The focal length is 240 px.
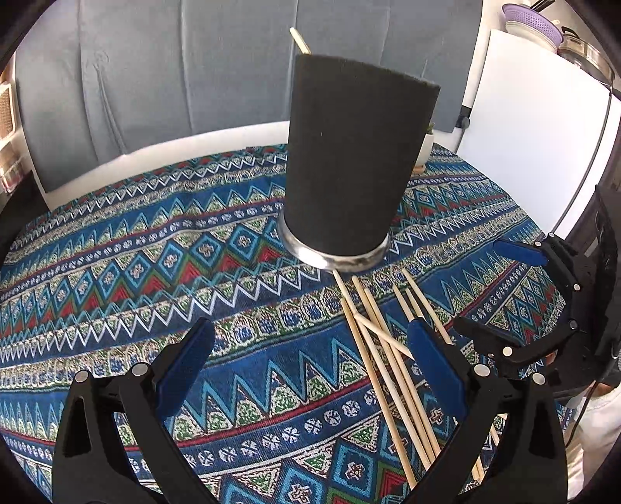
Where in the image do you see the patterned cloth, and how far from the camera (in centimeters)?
(117,271), 17.5 centimeters

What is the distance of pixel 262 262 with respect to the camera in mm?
205

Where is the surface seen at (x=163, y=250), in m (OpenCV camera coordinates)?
(-0.141, -0.002, 0.201)

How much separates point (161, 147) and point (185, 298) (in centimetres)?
35.9

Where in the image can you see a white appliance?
(536,128)

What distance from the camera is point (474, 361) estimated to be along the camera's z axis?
6.06 inches

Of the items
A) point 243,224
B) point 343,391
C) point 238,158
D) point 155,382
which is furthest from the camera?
point 238,158

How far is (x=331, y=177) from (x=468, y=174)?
1.480ft

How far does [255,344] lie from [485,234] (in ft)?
1.090

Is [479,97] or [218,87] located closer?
[218,87]

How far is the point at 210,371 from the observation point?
0.137m

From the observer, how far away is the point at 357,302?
18.7 centimetres

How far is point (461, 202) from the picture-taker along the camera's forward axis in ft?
1.084

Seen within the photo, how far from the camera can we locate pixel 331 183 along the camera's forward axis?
0.518 feet

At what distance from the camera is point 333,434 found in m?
0.118

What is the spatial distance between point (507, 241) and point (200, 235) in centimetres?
29.4

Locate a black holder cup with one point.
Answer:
[349,155]

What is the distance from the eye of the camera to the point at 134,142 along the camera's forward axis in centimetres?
32.6

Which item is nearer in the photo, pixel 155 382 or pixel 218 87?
pixel 155 382

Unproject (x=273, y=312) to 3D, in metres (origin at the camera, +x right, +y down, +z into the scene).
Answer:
(-0.027, 0.045, 0.174)
